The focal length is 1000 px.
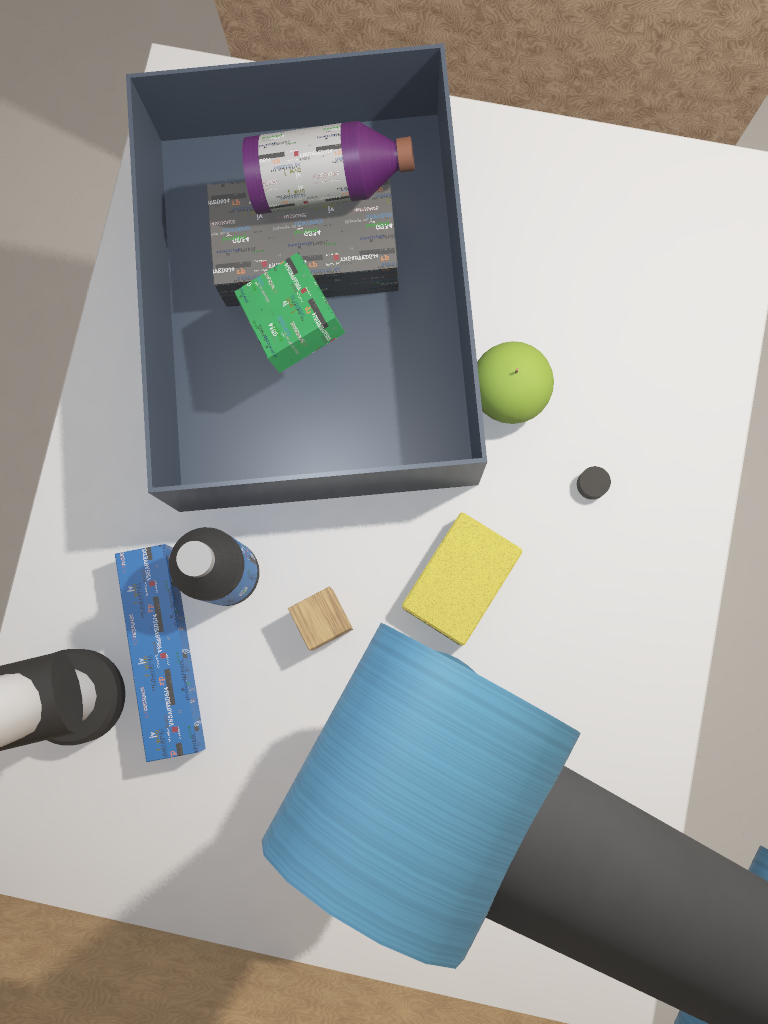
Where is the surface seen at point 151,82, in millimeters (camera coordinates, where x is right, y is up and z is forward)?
(-221, 408, 950)

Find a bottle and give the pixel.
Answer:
(320, 165)

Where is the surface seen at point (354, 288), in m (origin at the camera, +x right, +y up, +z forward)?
(-0.030, 0.225, 1.006)

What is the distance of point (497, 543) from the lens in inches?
37.68

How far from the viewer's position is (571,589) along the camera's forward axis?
3.212 feet

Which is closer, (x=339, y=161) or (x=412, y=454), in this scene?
(x=339, y=161)

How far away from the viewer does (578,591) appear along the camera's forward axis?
0.979 metres

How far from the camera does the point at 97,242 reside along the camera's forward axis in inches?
80.76

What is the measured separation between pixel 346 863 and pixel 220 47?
6.761ft

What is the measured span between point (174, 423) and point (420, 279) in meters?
0.290

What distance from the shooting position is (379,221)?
3.164 ft

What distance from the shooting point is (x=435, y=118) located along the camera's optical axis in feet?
3.445

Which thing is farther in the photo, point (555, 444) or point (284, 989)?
point (555, 444)

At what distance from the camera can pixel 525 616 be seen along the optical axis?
0.977m

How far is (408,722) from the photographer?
1.367 ft

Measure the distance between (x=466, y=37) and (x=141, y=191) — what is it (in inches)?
21.23

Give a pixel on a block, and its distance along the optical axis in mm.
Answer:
[320,618], 938 mm

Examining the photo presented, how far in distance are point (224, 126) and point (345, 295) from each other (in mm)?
218

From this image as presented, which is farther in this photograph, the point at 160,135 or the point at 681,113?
the point at 681,113
